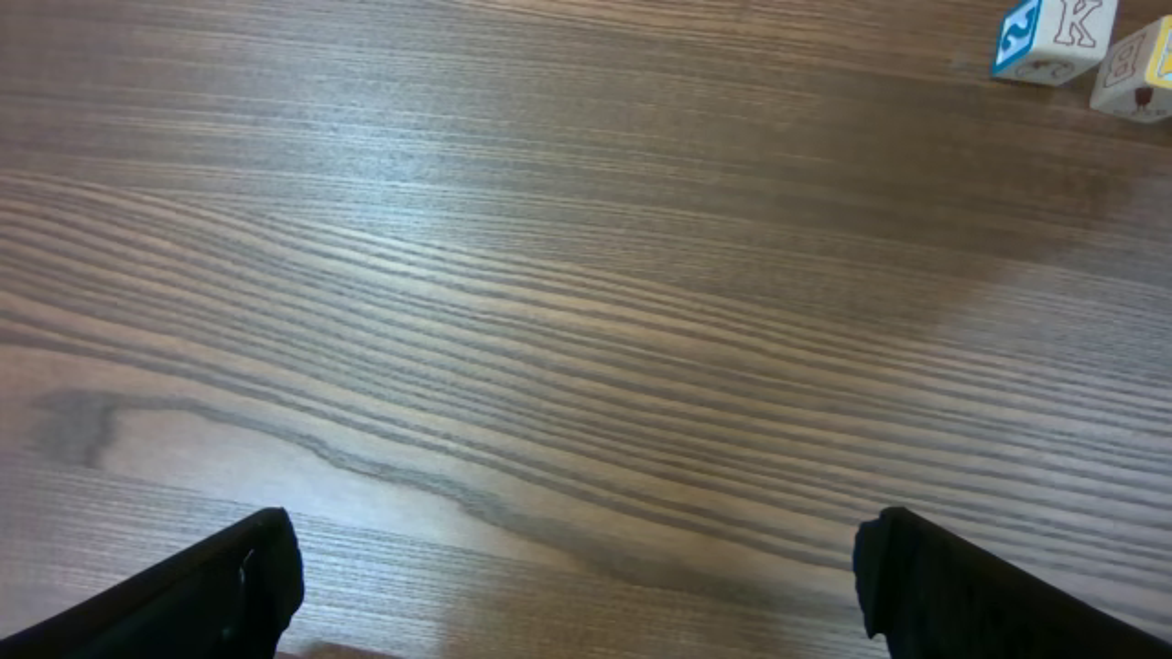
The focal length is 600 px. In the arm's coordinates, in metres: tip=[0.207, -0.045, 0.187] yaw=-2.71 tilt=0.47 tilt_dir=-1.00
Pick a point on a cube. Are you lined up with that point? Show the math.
Cube: pixel (1055, 30)
Spot straight below the gripper: (612, 403)
Error right in the image ≈ 0.188 m
Error up in the image ≈ 0.166 m
Image right, in the arm's axes = (cos(yaw), sin(yaw)) = (cos(-2.71), sin(-2.71)) = (-0.908, -0.418)
Image up, in the arm's axes = (-sin(yaw), cos(yaw)) = (0.418, -0.908)
Move = error right * image right + error up * image up = 0.188 * (-0.908, -0.418) + 0.166 * (0.418, -0.908) = (-0.101, -0.229) m
Goal = tip + move = (0.207, -0.045) + (-0.101, -0.229) = (0.106, -0.274) m
Distance to move = sqrt((-0.101)^2 + (-0.229)^2) = 0.250 m
Lined up (within 0.02 m)? 0.250 >= 0.02, so no
